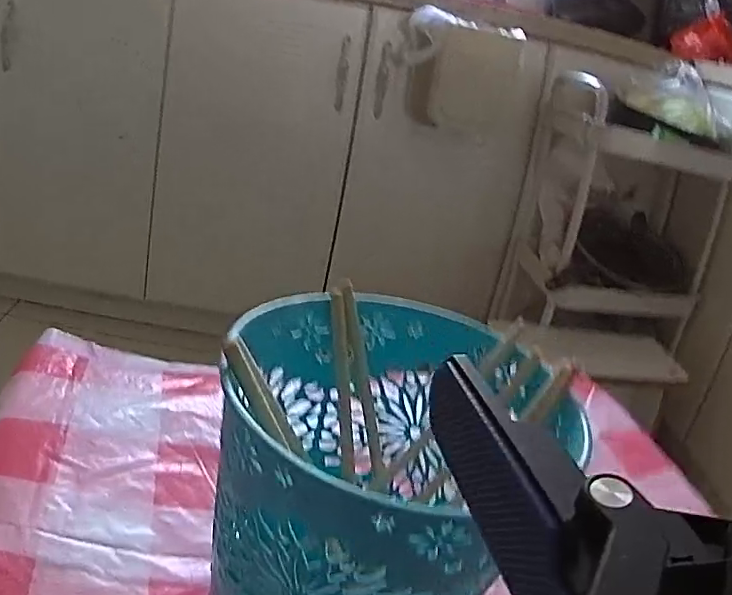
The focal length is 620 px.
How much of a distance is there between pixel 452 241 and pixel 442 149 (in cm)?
19.5

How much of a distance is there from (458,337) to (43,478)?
249 millimetres

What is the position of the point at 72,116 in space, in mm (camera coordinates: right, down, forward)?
(-564, -348, 1062)

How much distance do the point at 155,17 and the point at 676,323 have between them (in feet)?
4.080

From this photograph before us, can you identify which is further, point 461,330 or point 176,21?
point 176,21

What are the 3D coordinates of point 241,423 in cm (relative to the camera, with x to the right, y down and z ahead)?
(-3.6, 3.8, 17.9)

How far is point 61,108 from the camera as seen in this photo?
1053mm

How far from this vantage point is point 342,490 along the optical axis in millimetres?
161

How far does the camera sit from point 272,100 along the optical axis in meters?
1.093

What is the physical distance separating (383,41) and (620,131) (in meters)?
0.468

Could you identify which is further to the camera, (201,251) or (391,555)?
(201,251)

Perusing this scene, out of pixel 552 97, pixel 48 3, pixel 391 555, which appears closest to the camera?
pixel 391 555

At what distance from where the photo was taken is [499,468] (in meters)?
0.096

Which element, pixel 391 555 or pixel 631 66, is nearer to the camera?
pixel 391 555

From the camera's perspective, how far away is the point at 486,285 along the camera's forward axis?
1338 mm

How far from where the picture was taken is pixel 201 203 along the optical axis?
115.6 cm

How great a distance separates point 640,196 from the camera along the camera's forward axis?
1.288 m

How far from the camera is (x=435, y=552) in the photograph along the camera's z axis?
16.8cm

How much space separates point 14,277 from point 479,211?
1.011 metres

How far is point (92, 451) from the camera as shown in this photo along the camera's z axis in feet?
1.169

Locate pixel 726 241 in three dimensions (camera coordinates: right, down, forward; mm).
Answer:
(759, -78, 1120)

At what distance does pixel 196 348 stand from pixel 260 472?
3.607 ft

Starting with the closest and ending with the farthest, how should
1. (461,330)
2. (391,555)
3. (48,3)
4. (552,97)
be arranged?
1. (391,555)
2. (461,330)
3. (48,3)
4. (552,97)
